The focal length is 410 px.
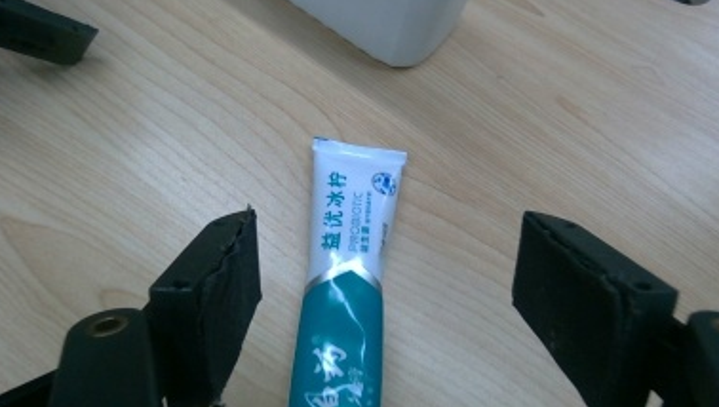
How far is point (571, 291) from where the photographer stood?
7.8 cm

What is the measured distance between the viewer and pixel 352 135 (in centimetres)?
21.3

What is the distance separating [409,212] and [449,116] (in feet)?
0.202

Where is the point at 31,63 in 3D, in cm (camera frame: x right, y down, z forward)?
(-16.4, -7.0, 20.3)

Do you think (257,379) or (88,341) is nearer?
(88,341)

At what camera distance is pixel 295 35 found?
0.232 m

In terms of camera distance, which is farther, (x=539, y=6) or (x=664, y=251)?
(x=539, y=6)

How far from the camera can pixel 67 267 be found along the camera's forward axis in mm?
170

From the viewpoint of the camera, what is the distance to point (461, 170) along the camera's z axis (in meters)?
0.215

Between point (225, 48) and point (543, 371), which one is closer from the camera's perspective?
point (543, 371)

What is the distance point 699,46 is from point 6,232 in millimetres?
403

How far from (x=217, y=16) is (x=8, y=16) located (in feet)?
0.307

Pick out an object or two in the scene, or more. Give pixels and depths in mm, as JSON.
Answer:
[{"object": "tube", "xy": [345, 305], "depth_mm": 163}, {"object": "table", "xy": [92, 202], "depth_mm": 182}, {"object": "bin", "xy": [387, 16], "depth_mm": 199}]

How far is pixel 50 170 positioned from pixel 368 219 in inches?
5.76

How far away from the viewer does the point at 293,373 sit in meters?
0.155

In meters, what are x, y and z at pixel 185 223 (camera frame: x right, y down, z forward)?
(-0.078, 0.009, 0.184)

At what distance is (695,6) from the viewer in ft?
0.949

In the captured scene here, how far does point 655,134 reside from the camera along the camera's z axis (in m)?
0.243
